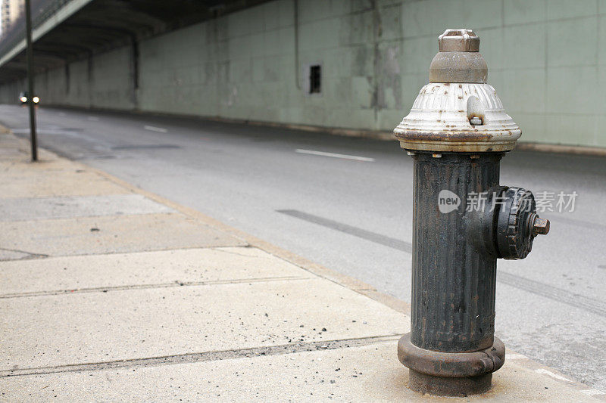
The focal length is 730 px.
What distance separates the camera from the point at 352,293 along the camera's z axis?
486 cm

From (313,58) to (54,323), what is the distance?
70.3 feet

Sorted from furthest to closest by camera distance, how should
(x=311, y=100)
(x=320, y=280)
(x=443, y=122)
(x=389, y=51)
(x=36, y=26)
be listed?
(x=36, y=26) > (x=311, y=100) > (x=389, y=51) > (x=320, y=280) > (x=443, y=122)

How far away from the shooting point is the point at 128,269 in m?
5.60

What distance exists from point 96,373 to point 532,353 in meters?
2.30

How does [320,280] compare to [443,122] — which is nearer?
[443,122]

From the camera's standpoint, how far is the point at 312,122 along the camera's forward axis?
25141 mm

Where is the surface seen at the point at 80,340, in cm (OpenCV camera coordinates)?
(-121, 76, 394)

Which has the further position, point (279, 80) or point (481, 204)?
point (279, 80)

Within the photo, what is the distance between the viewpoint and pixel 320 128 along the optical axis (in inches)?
963

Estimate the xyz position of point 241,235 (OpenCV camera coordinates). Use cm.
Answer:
(-60, 33, 699)

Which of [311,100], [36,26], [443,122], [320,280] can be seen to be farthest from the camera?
[36,26]

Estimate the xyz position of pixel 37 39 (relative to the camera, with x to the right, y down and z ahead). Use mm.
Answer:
(-20080, -12260, 54844)

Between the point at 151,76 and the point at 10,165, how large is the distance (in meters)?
28.7

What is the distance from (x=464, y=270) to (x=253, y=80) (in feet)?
88.1

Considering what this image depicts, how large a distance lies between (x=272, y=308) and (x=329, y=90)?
20094 millimetres

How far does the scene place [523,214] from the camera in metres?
3.04

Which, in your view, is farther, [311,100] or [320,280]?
[311,100]

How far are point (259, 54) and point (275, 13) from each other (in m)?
1.97

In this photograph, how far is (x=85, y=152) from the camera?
58.9 feet

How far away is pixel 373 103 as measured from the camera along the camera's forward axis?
2178 cm

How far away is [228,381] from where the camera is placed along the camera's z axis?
11.0ft

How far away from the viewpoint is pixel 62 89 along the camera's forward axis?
229 ft
